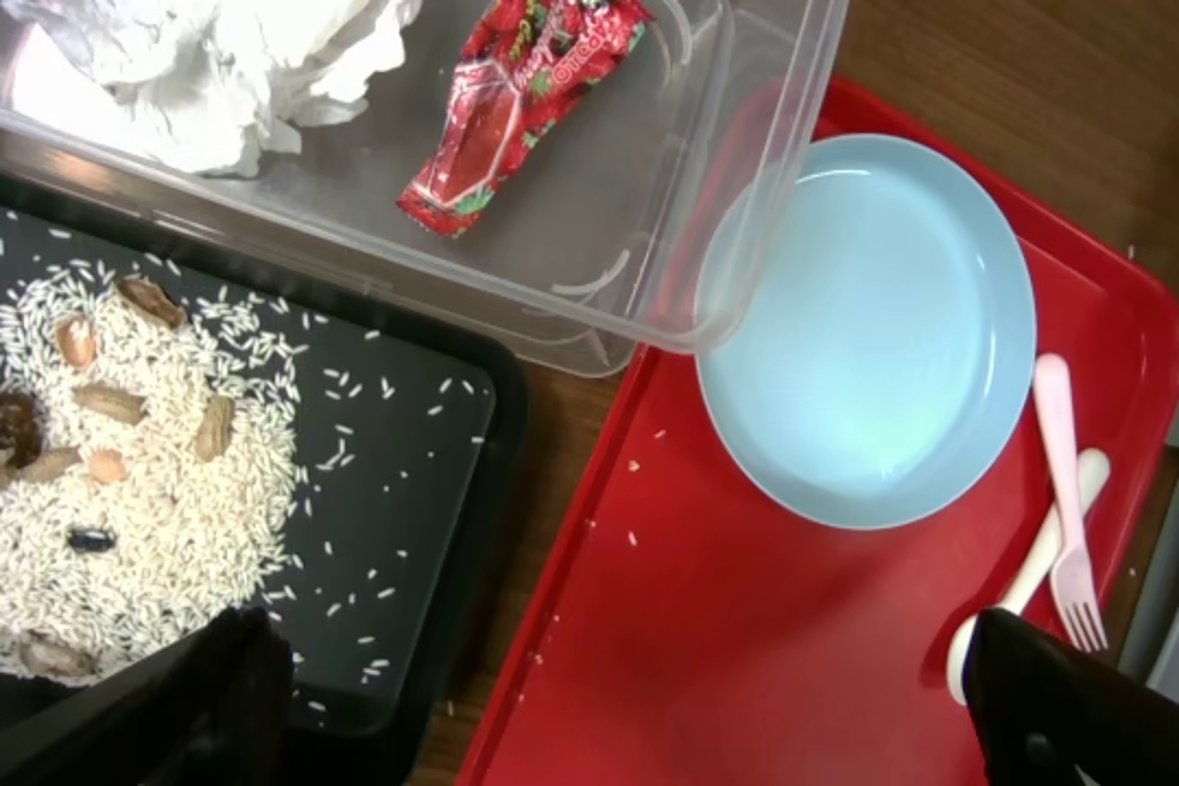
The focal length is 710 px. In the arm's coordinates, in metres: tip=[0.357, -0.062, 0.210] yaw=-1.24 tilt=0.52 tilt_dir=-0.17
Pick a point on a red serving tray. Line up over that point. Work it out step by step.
Red serving tray: pixel (725, 662)
Going straight down, the gripper lands at: (493, 470)
Gap right in the image: about 0.110 m
Gap up in the image: about -0.095 m
Image right, in the arm's axes = (cos(yaw), sin(yaw)) = (cos(-1.24), sin(-1.24)) = (0.325, -0.946)
Image up, in the arm's axes = (-sin(yaw), cos(yaw)) = (0.946, 0.325)
Move = gap right * image right + gap up * image up = 0.110 * (0.325, -0.946) + (-0.095) * (0.946, 0.325) = (-0.054, -0.135) m
New position = tip + move = (0.357, -0.062) + (-0.054, -0.135) = (0.303, -0.197) m
Length of the move = sqrt((-0.054)^2 + (-0.135)^2) = 0.145 m
Lined up to begin with (within 0.02 m)? 0.145 >= 0.02, so no
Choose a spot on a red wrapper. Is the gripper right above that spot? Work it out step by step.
Red wrapper: pixel (546, 44)
Going straight down, the gripper lands at: (493, 470)
Gap right in the image: about 0.018 m
Gap up in the image: about 0.176 m
Image right, in the arm's axes = (cos(yaw), sin(yaw)) = (cos(-1.24), sin(-1.24)) = (0.325, -0.946)
Image up, in the arm's axes = (-sin(yaw), cos(yaw)) = (0.946, 0.325)
Move = gap right * image right + gap up * image up = 0.018 * (0.325, -0.946) + 0.176 * (0.946, 0.325) = (0.172, 0.040) m
New position = tip + move = (0.357, -0.062) + (0.172, 0.040) = (0.529, -0.022) m
Length of the move = sqrt(0.172^2 + 0.040^2) = 0.177 m
Lined up (within 0.02 m)? 0.177 >= 0.02, so no
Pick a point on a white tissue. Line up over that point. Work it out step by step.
White tissue: pixel (212, 68)
Going straight down, the gripper lands at: (493, 470)
Gap right in the image: about -0.104 m
Gap up in the image: about 0.149 m
Image right, in the arm's axes = (cos(yaw), sin(yaw)) = (cos(-1.24), sin(-1.24)) = (0.325, -0.946)
Image up, in the arm's axes = (-sin(yaw), cos(yaw)) = (0.946, 0.325)
Move = gap right * image right + gap up * image up = -0.104 * (0.325, -0.946) + 0.149 * (0.946, 0.325) = (0.107, 0.147) m
New position = tip + move = (0.357, -0.062) + (0.107, 0.147) = (0.464, 0.085) m
Length of the move = sqrt(0.107^2 + 0.147^2) = 0.182 m
Lined up to begin with (within 0.02 m)? 0.182 >= 0.02, so no
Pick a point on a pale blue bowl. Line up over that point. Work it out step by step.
Pale blue bowl: pixel (867, 378)
Going straight down, the gripper lands at: (493, 470)
Gap right in the image: about 0.182 m
Gap up in the image: about 0.041 m
Image right, in the arm's axes = (cos(yaw), sin(yaw)) = (cos(-1.24), sin(-1.24)) = (0.325, -0.946)
Image up, in the arm's axes = (-sin(yaw), cos(yaw)) = (0.946, 0.325)
Move = gap right * image right + gap up * image up = 0.182 * (0.325, -0.946) + 0.041 * (0.946, 0.325) = (0.098, -0.159) m
New position = tip + move = (0.357, -0.062) + (0.098, -0.159) = (0.455, -0.221) m
Length of the move = sqrt(0.098^2 + (-0.159)^2) = 0.187 m
Lined up to begin with (within 0.02 m)? 0.187 >= 0.02, so no
